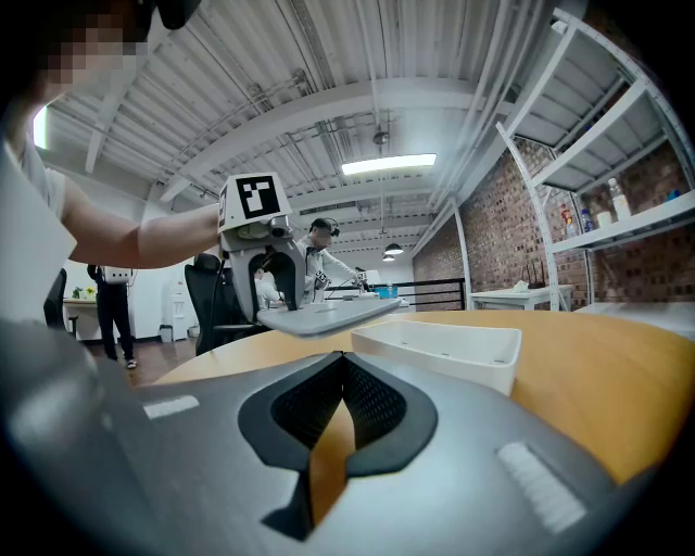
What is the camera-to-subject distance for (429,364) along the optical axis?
0.530 feet

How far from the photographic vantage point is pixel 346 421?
150mm

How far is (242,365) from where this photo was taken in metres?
0.30

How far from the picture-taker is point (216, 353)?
34.3 cm

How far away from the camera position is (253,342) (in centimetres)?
46.3

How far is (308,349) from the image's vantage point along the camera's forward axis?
39.9cm

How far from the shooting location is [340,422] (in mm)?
149

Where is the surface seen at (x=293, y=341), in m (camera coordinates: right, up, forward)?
(-0.169, -0.199, 0.473)

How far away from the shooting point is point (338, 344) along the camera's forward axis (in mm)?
424
